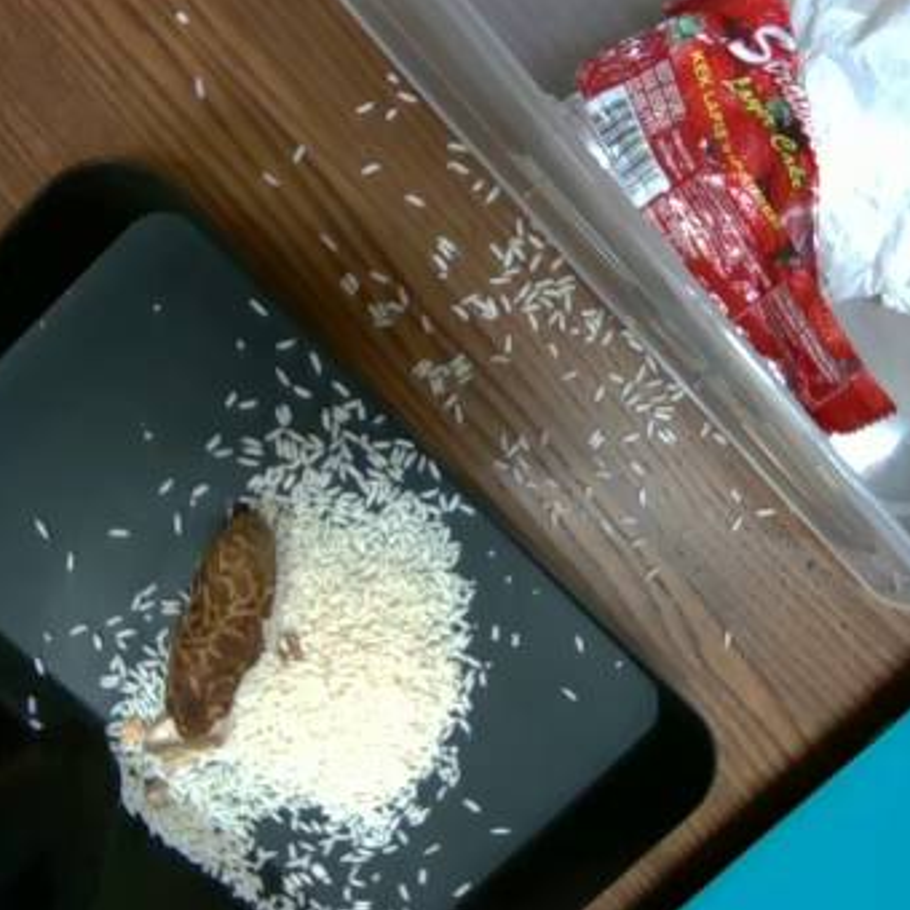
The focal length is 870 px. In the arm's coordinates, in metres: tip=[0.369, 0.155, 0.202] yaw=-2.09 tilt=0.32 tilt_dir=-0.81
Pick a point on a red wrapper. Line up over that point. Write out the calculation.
Red wrapper: pixel (697, 97)
Spot straight below the gripper: (479, 467)
Error right in the picture ≈ 0.061 m
Error up in the picture ≈ 0.112 m
Picture right, in the arm's axes = (cos(yaw), sin(yaw)) = (cos(-2.09), sin(-2.09)) = (-0.496, -0.868)
Picture up, in the arm's axes = (-sin(yaw), cos(yaw)) = (0.868, -0.496)
Move = error right × picture right + error up × picture up = 0.061 × (-0.496, -0.868) + 0.112 × (0.868, -0.496) = (0.067, -0.108) m
Goal = tip + move = (0.369, 0.155) + (0.067, -0.108) = (0.436, 0.047) m
Distance to move = √(0.067² + (-0.108)²) = 0.127 m
Lined up before the move (within 0.02 m)? 0.127 ≥ 0.02, so no
